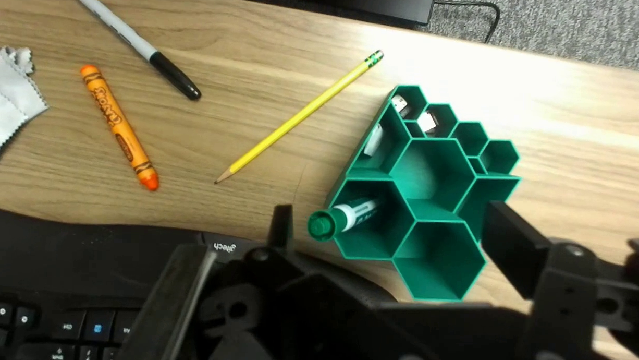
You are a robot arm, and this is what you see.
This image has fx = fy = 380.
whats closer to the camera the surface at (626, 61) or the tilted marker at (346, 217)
The tilted marker at (346, 217).
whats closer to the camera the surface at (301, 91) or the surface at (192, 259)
The surface at (192, 259).
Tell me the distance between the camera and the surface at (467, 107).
0.329m.
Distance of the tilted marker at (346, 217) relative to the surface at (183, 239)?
0.154m.
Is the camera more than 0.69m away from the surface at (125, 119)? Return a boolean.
False
